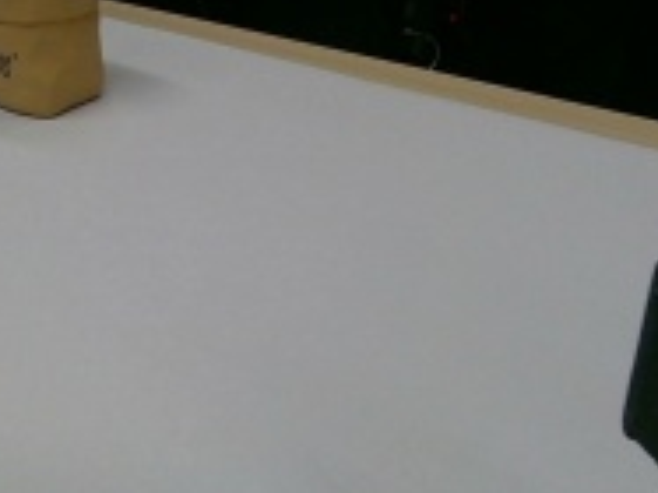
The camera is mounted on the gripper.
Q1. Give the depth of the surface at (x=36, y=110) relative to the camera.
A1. About 0.432 m

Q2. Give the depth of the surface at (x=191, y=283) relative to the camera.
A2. About 0.306 m

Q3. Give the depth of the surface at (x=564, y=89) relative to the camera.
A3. About 1.680 m

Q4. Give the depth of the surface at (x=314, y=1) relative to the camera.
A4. About 1.765 m

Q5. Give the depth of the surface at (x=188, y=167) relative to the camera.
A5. About 0.394 m

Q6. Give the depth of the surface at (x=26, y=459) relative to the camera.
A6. About 0.224 m

